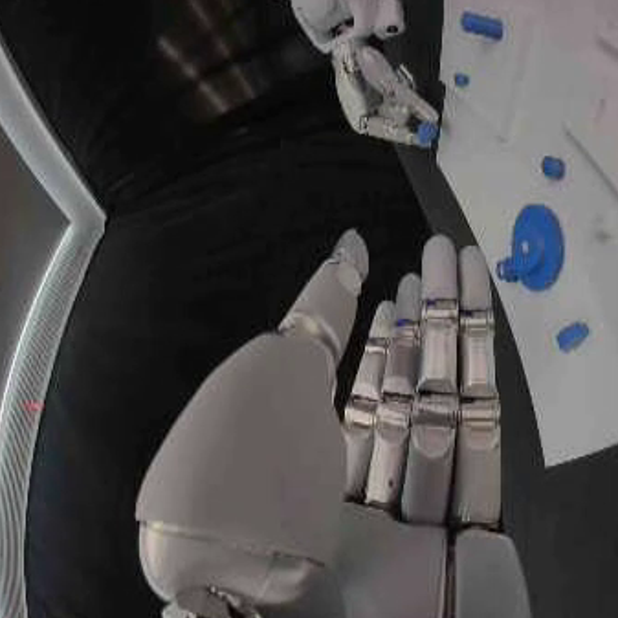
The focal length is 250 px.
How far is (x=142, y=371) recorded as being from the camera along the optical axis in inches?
29.34

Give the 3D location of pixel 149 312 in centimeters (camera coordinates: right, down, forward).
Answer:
(-61.6, -0.6, 85.6)

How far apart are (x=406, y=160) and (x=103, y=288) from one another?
1331 mm

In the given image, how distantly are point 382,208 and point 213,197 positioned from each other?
29.53 inches

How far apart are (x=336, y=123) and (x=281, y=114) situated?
0.28 meters

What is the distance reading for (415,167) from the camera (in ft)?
1.54

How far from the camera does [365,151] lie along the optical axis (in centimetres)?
107.5

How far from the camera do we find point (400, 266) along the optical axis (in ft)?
2.42

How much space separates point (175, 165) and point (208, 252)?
0.68 meters

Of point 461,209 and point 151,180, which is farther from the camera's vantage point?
point 151,180

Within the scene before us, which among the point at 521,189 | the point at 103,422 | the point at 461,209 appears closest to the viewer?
the point at 521,189

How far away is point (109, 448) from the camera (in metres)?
0.63

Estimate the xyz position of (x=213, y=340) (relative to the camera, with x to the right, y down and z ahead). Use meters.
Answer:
(-0.297, 0.072, 0.742)

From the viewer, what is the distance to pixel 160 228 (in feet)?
3.57

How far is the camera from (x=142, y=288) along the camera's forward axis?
0.93 m

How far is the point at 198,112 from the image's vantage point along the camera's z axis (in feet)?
3.58

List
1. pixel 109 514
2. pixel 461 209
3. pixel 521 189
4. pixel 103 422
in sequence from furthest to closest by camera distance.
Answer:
1. pixel 103 422
2. pixel 109 514
3. pixel 461 209
4. pixel 521 189

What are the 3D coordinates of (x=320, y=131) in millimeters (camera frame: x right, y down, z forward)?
(53, -749, 1208)

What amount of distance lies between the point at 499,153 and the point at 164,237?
1215mm

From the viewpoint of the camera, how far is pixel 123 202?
1.28 meters

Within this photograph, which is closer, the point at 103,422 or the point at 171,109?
the point at 103,422

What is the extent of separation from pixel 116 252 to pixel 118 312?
0.39 meters

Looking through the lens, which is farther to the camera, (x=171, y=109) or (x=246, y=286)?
(x=171, y=109)
